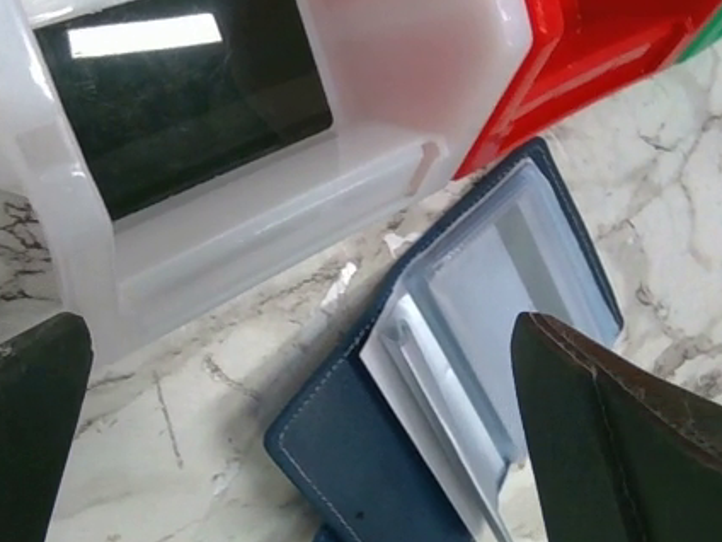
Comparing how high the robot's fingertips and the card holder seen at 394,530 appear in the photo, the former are higher.
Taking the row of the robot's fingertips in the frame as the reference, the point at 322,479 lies below it.
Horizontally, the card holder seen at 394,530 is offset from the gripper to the right.
